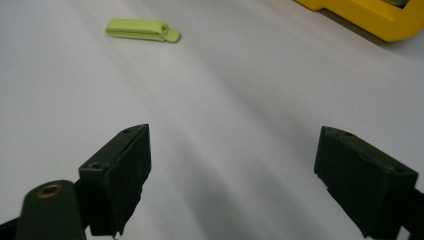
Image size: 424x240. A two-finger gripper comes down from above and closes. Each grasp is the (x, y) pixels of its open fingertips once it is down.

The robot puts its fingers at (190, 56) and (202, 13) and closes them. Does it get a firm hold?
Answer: No

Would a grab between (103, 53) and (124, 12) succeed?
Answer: Yes

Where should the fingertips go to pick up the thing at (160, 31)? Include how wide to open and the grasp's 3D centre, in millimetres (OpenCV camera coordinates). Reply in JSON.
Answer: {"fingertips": [[125, 52], [146, 16]], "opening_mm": 48, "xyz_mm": [-67, -77, 193]}

